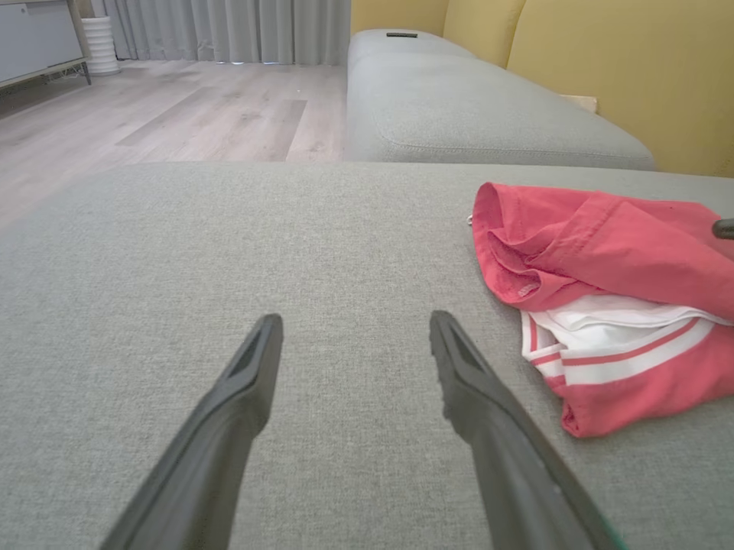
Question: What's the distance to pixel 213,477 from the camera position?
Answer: 60 millimeters

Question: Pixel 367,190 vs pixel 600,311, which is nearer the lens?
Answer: pixel 600,311

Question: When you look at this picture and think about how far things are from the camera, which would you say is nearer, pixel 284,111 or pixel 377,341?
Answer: pixel 377,341

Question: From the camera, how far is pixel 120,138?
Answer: 1597 millimeters

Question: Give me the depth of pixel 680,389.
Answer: 191 millimeters

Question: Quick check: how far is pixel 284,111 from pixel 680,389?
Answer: 2189 millimeters

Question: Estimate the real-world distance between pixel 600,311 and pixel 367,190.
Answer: 231 millimeters

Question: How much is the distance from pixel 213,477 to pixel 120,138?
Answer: 1969 millimeters

